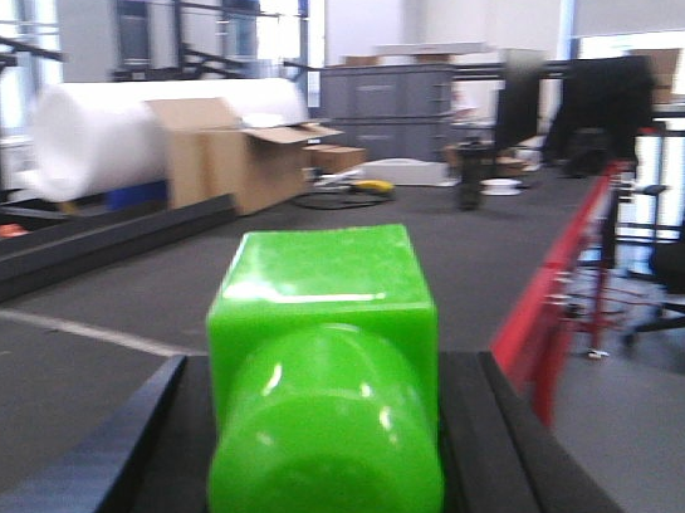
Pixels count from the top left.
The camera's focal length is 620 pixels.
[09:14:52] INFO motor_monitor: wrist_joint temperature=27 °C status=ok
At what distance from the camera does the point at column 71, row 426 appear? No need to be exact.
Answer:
It's about 72 cm away.
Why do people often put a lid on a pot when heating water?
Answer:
A lid traps heat and steam, so the water boils sooner and less energy is wasted.
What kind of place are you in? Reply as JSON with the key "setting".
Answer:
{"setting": "indoor workshop or lab"}
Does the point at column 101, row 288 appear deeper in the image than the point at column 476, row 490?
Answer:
yes
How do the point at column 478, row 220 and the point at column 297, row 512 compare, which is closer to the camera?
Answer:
I'd say the point at column 297, row 512.
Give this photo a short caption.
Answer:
Shiny green object in a workshop
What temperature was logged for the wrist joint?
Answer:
27 °C
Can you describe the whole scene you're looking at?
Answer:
A shiny bright green object with a square top and a rounded front is close to me, between dark gripper parts. Behind it is a wide dark surface with a red edge, with cardboard boxes, a large white roll and grey containers further back. Bright windows and some dark chair-like shapes are in the background.
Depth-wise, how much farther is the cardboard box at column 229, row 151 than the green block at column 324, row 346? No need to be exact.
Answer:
Roughly 161 cm.
